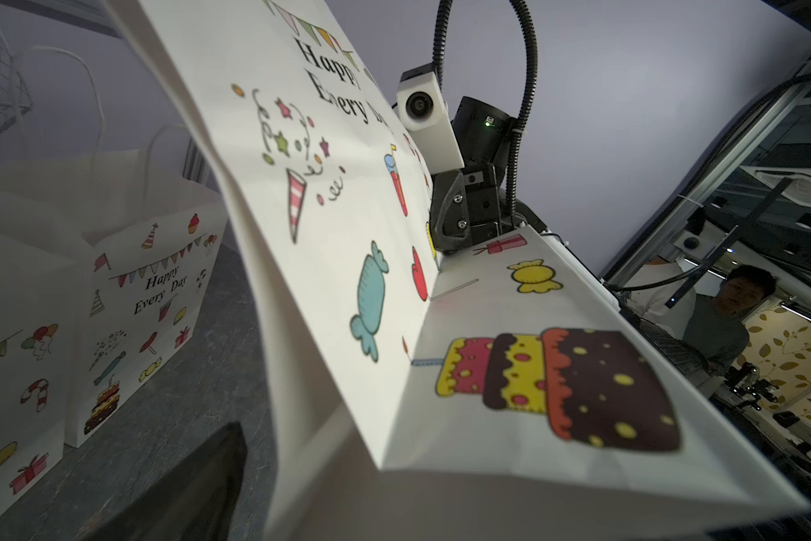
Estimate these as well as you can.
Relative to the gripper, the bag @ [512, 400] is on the right.
